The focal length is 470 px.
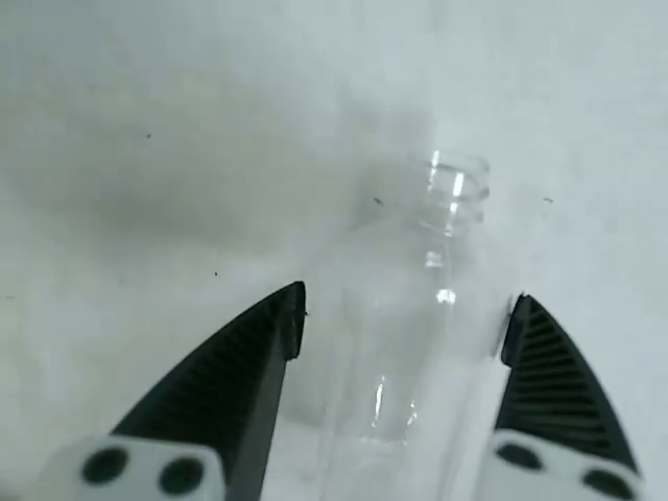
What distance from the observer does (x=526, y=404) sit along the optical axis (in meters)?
0.090

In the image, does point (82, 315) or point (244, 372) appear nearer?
point (244, 372)

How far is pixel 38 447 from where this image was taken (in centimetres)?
18.2

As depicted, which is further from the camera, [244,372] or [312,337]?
[312,337]

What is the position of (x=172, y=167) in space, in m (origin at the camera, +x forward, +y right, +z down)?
(0.135, -0.044, -0.022)

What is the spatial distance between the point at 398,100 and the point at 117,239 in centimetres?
9.3

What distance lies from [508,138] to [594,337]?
7.5cm

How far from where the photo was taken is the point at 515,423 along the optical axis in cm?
8.6

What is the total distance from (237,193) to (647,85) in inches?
4.49

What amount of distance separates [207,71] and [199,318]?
77mm

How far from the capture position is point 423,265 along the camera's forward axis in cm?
14.6

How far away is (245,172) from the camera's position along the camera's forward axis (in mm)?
135

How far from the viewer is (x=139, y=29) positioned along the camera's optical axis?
121mm

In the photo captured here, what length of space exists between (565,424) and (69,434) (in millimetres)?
173

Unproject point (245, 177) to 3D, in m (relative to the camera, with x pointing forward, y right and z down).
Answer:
(0.136, -0.024, -0.019)

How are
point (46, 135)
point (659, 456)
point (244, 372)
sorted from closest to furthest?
point (244, 372) → point (46, 135) → point (659, 456)

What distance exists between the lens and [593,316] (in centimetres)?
15.2

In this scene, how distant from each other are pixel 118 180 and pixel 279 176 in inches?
1.83

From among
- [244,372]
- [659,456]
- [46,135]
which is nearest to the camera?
[244,372]

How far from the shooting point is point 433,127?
12.9 cm

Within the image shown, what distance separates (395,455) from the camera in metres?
0.179

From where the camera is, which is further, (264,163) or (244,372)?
(264,163)

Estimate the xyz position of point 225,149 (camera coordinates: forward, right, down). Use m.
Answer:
(0.133, -0.029, -0.026)
